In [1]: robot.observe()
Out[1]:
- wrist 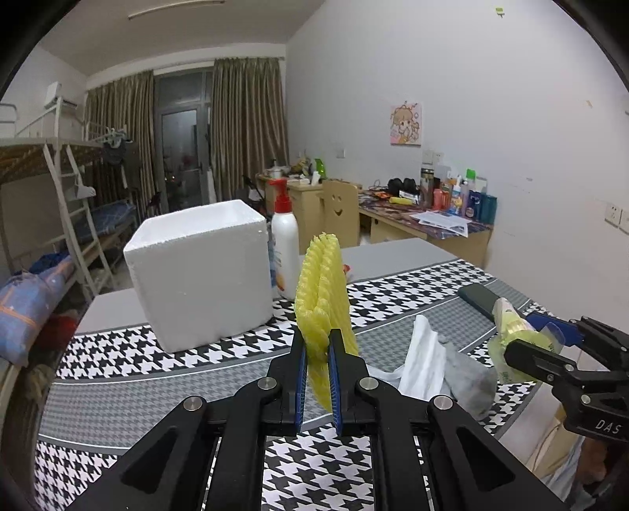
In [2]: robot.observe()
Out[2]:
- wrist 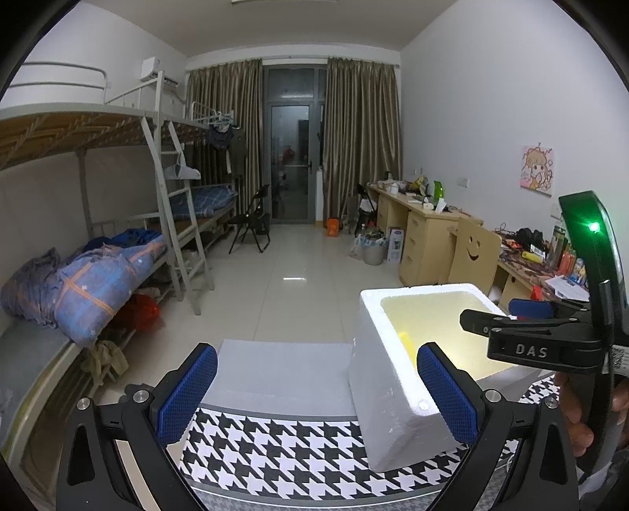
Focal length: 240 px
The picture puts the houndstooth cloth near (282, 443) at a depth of two hundred fifty millimetres.
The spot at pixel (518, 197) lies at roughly one thousand one hundred sixty-four millimetres from the camera.
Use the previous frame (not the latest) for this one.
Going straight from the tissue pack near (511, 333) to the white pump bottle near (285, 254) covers three hundred twenty-one millimetres.
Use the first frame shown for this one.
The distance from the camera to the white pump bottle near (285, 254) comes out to three hundred seventy-five millimetres.
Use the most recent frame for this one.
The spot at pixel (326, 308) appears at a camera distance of one thousand eight hundred nineteen millimetres.
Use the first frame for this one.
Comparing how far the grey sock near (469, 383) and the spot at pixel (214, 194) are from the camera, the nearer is the grey sock near (469, 383).
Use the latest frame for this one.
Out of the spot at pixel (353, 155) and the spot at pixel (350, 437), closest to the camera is the spot at pixel (350, 437).
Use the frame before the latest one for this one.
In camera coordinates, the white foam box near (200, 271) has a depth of two hundred sixty millimetres.
